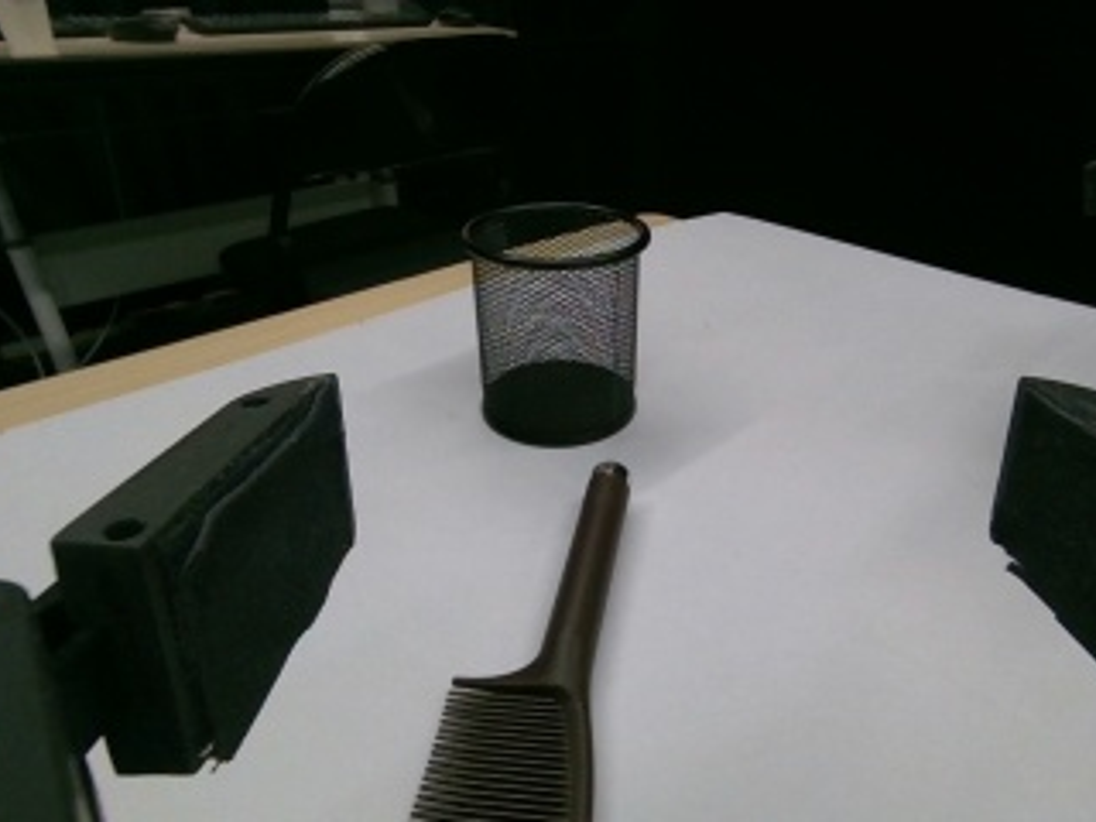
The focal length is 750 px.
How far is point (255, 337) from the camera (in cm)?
51.4
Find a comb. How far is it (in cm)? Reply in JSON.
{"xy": [508, 772], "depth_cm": 20.9}
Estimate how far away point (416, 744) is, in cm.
23.0
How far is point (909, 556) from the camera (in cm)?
31.1
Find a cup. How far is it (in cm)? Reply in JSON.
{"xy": [542, 316], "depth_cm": 33.8}
